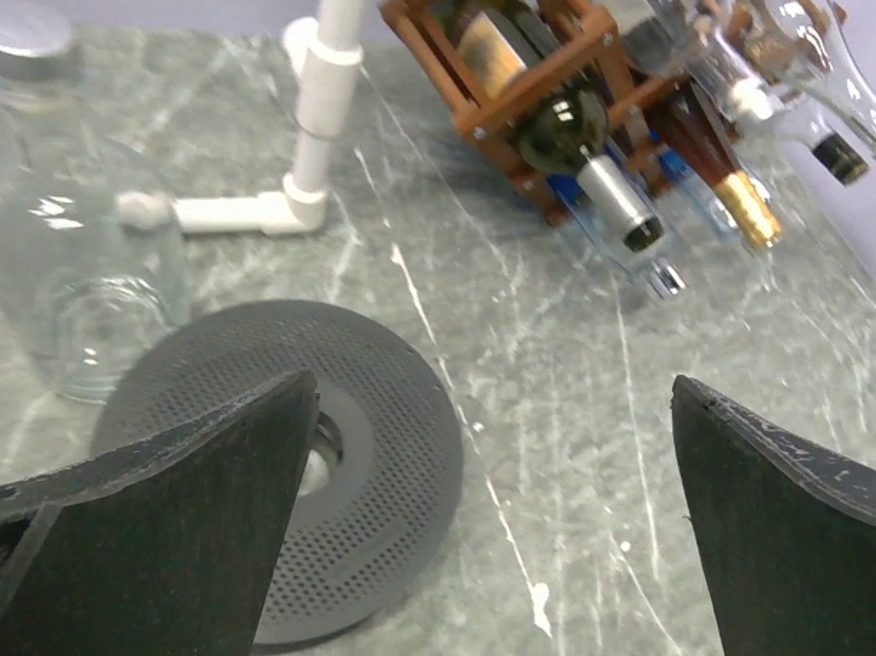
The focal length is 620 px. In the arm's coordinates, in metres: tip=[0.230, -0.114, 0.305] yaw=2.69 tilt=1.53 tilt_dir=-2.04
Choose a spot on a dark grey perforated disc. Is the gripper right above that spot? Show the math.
Dark grey perforated disc: at (372, 523)
Going straight down, the gripper lands at: (344, 591)
Offset right in the picture ≈ 0.009 m
Offset up in the picture ≈ 0.037 m
Picture right, in the arm's axes = (cos(yaw), sin(yaw)) = (cos(2.69), sin(2.69)) = (-0.900, 0.436)
Picture up, in the arm's axes = (-sin(yaw), cos(yaw)) = (-0.436, -0.900)
Move = offset right × picture right + offset up × picture up = 0.009 × (-0.900, 0.436) + 0.037 × (-0.436, -0.900) = (-0.024, -0.029) m
New position = tip + move = (0.230, -0.114) + (-0.024, -0.029) = (0.206, -0.143) m
Distance to move = √((-0.024)² + (-0.029)²) = 0.038 m
Lined up (within 0.02 m)? 0.038 ≥ 0.02, so no
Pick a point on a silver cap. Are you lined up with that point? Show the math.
Silver cap: at (22, 35)
Going straight down, the gripper lands at: (344, 591)
Offset right in the picture ≈ -0.168 m
Offset up in the picture ≈ 0.138 m
Picture right, in the arm's axes = (cos(yaw), sin(yaw)) = (cos(2.69), sin(2.69)) = (-0.900, 0.436)
Picture up, in the arm's axes = (-sin(yaw), cos(yaw)) = (-0.436, -0.900)
Move = offset right × picture right + offset up × picture up = -0.168 × (-0.900, 0.436) + 0.138 × (-0.436, -0.900) = (0.091, -0.197) m
New position = tip + move = (0.230, -0.114) + (0.091, -0.197) = (0.321, -0.311) m
Distance to move = √(0.091² + (-0.197)²) = 0.217 m
Lined up (within 0.02 m)? 0.217 ≥ 0.02, so no
